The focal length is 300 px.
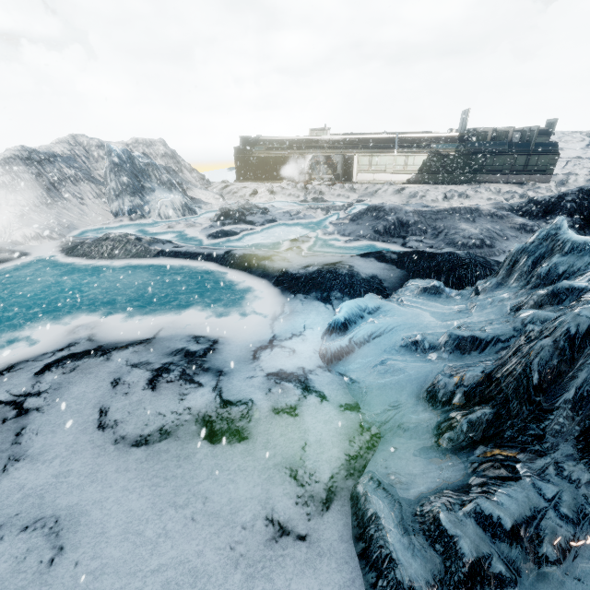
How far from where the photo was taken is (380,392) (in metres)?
6.11

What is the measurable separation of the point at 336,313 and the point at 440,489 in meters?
5.21

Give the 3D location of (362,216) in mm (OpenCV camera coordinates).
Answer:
(4436, -5160, 19312)

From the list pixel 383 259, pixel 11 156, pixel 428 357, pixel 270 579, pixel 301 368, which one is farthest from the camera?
pixel 11 156

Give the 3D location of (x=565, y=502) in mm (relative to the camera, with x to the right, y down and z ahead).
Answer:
(2718, 2088, 2963)

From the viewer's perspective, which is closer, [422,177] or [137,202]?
[137,202]

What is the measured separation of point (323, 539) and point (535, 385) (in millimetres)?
3498

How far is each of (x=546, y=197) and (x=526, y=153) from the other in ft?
38.5

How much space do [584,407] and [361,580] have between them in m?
3.39

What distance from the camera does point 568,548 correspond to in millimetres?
2836

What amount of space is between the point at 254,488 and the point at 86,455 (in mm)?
3171

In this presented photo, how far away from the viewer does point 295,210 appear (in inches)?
929

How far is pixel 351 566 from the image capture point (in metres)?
3.89

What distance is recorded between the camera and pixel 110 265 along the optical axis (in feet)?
47.8

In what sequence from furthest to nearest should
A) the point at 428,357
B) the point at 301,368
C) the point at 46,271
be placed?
the point at 46,271, the point at 301,368, the point at 428,357

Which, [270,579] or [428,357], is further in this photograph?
[428,357]

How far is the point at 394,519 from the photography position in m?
3.76

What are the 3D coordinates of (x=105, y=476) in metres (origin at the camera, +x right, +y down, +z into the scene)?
(-3.21, 3.07, 5.00)

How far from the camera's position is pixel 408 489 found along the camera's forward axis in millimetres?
4246

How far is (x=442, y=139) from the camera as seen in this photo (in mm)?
30656

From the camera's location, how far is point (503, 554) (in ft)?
9.92

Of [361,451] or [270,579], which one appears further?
[361,451]

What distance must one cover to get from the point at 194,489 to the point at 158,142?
34207 mm
